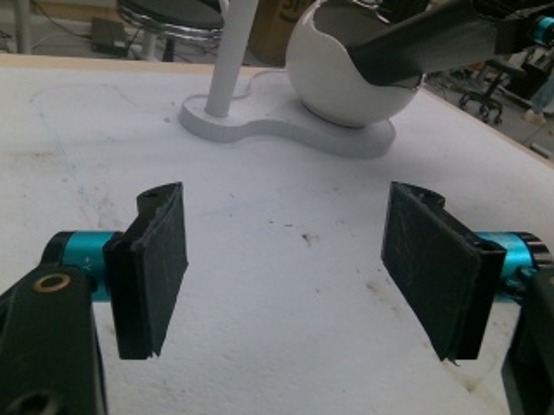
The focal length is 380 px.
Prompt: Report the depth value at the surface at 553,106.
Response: 3.695 m

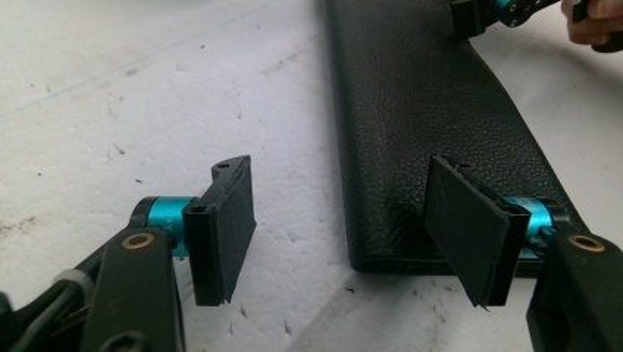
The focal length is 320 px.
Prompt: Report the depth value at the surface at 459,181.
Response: 0.079 m

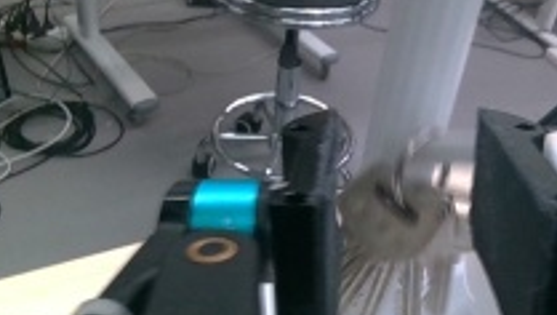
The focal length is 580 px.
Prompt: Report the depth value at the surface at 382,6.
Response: 2.305 m

